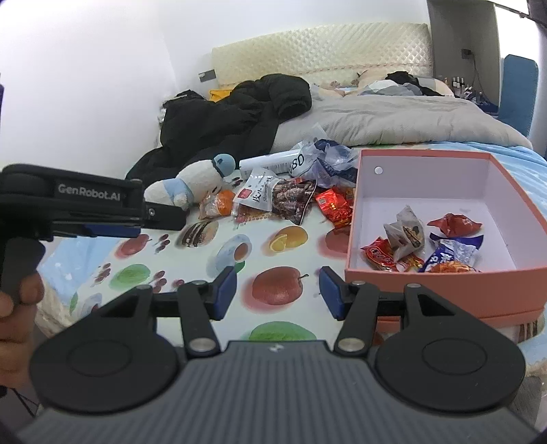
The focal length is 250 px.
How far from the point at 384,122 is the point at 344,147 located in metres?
0.327

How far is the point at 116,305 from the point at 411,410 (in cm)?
9.0

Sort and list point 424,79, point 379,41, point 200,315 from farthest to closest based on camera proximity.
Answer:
1. point 379,41
2. point 424,79
3. point 200,315

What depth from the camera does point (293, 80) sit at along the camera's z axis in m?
0.902

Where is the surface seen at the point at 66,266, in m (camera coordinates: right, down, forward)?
(-0.609, 0.156, 0.529)

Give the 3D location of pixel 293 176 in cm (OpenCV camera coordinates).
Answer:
(4.3, -9.6, 67.6)

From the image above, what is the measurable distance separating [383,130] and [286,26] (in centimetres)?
155.0

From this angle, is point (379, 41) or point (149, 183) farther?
point (379, 41)

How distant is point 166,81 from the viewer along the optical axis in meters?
1.917

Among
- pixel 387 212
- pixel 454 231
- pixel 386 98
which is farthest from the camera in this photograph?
pixel 386 98

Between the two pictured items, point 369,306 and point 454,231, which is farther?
point 454,231

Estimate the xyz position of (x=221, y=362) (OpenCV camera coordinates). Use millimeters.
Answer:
(-13, 35, 50)

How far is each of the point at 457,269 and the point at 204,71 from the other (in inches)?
93.31

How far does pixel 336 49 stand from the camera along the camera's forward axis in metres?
1.623

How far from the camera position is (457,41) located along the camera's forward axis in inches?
51.03

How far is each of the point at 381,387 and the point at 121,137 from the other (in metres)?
1.862

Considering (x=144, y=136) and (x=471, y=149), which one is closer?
(x=471, y=149)

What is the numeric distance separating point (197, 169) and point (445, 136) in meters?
0.779

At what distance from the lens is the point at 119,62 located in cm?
132.7

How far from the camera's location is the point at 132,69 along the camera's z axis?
1471 mm

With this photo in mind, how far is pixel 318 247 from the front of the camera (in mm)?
457

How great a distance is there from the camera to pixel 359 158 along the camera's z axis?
1.511 feet

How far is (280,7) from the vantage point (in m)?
1.548
